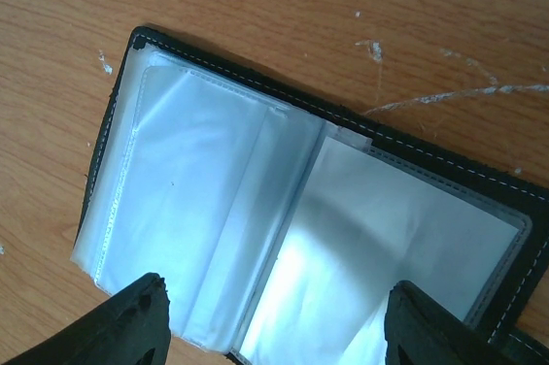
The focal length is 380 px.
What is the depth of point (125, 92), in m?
0.134
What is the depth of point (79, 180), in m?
0.166
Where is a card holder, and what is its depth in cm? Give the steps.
Pixel: (281, 209)
Opposite edges: (91, 162), (510, 332)
Span in pixels = √((510 − 91)² + (332 − 162)²) = 452 px
Real span ≈ 15.9 cm
Depth = focal length × real span ÷ span in pixels = 380 × 15.9 ÷ 452 = 13.4 cm
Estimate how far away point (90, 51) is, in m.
0.156
